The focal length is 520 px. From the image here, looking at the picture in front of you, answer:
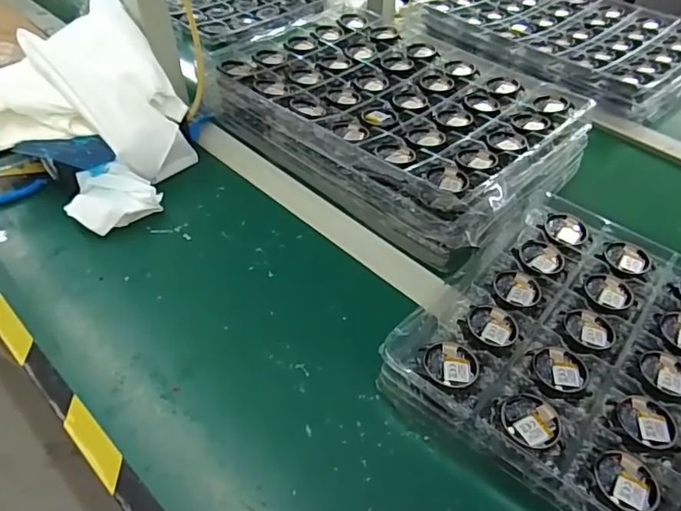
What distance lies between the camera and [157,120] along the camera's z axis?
23.22 inches

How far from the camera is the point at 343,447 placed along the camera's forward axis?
40.7cm

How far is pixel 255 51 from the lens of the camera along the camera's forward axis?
73.8 centimetres

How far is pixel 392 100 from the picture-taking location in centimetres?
66.8

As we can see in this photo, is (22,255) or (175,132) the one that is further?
(175,132)

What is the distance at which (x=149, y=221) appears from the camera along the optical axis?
584mm

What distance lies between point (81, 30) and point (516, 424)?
2.072 feet

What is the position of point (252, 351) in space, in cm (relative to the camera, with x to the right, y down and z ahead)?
(-7.9, 8.8, 47.0)

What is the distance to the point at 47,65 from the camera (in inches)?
22.10

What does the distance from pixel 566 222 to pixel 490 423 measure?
0.868ft

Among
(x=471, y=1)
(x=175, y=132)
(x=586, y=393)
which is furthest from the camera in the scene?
(x=471, y=1)

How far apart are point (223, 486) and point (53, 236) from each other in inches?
13.46

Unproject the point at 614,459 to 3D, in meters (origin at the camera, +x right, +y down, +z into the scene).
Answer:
(0.198, 0.148, 0.361)

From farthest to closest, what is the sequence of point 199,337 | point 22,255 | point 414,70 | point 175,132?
point 414,70 > point 175,132 > point 22,255 > point 199,337

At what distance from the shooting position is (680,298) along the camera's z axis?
1.576ft

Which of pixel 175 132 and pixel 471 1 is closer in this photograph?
pixel 175 132

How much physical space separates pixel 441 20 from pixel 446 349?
687 millimetres

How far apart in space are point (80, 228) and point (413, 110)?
16.28 inches

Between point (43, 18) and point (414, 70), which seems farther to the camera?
point (43, 18)

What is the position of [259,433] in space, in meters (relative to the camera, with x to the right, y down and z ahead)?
(-0.066, 0.146, 0.419)

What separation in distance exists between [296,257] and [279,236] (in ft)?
0.118

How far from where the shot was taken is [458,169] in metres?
0.544

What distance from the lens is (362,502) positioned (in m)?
0.379
